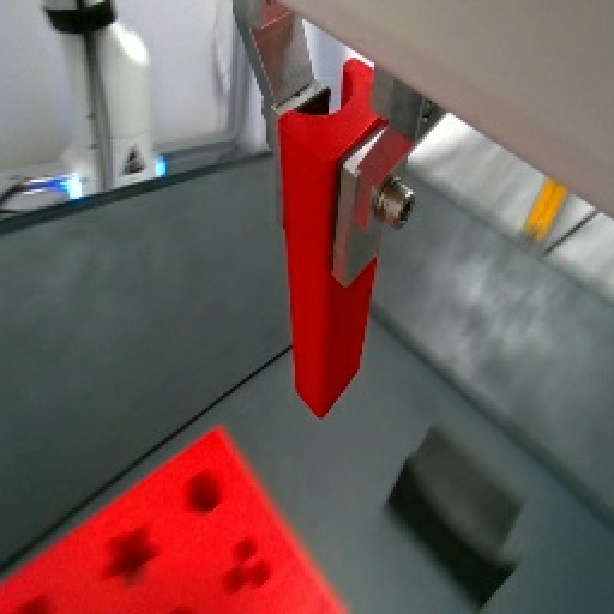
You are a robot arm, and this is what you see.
1. Compute the depth of the point at x=85, y=202 in camera coordinates. I need it in cm. Digits only.
40.5
2. Please report the distance between the lens and the point at x=58, y=221. I need it in cm. Digits only.
37.3
3. What is the distance between the point at x=85, y=202 and the point at x=250, y=430, measured point to point, in cm? Digits only.
27.1
4. How far back from the lens is the point at x=89, y=106, in cm? Digits only.
51.8
5. What distance separates the point at x=435, y=140 from the camera, in cm? Digits only.
71.0
6. What depth would a depth sensor at the camera report for the point at x=250, y=430, in cm? Digits only.
46.5
7. What depth does the camera see the point at x=329, y=442 at, in cm? Digits only.
47.8
8. what is distance of the point at x=49, y=154 to the camera
I need it in cm. Digits only.
75.0
